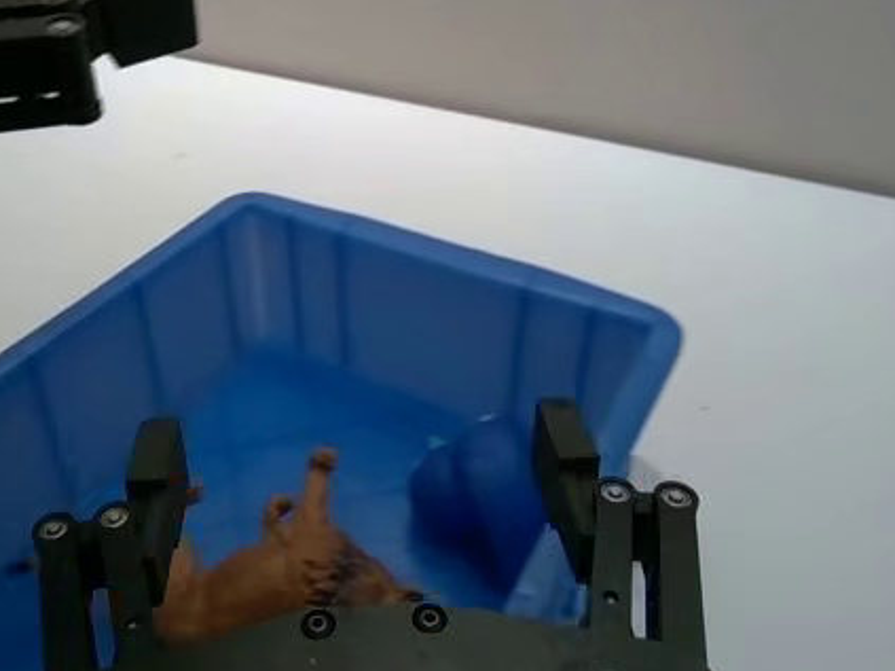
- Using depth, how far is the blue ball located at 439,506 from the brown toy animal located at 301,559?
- The distance is about 0.056 m.
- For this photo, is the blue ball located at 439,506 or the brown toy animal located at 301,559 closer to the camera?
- That's the brown toy animal.
